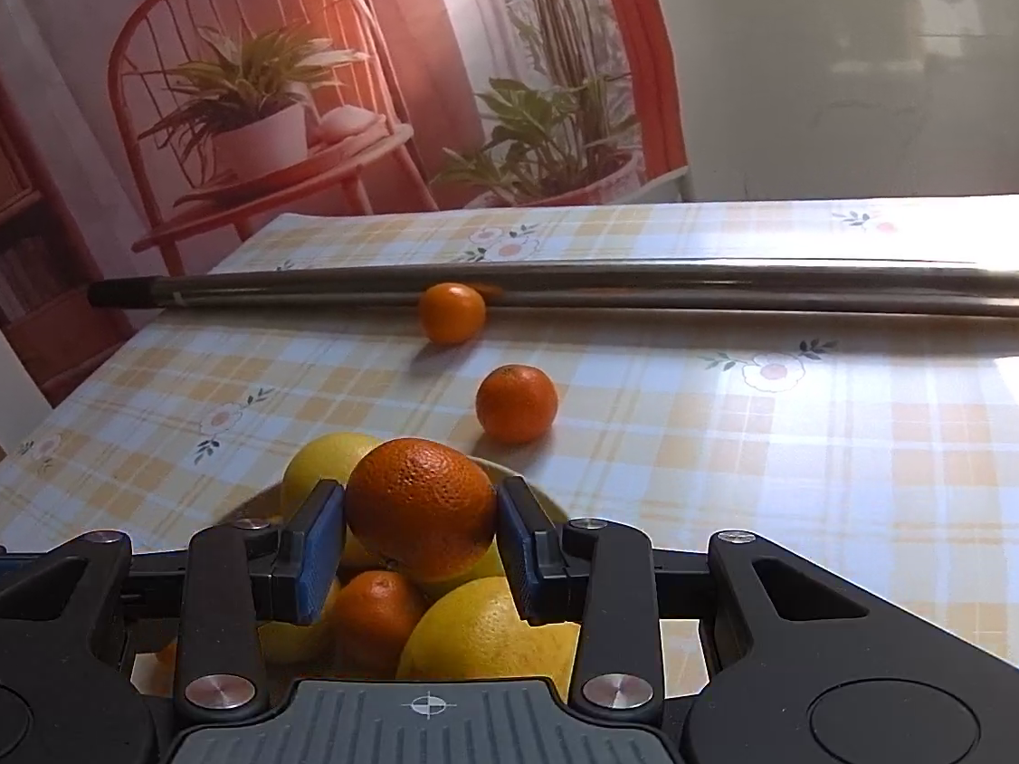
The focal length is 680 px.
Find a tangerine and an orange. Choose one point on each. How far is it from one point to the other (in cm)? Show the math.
Tangerine: at (453, 312), depth: about 38.5 cm
Orange: at (418, 501), depth: about 13.6 cm
Difference in the image plane: about 5.0 cm
Depth difference = 38.5 - 13.6 = 24.9 cm
Distance = sqrt(difference in the image plane^2 + depth difference^2) = sqrt(5.0^2 + 24.9^2) = 25.4 cm
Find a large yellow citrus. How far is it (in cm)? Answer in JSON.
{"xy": [474, 631], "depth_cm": 17.4}
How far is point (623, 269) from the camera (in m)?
0.359
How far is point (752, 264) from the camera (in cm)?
31.9
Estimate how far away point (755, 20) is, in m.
1.095
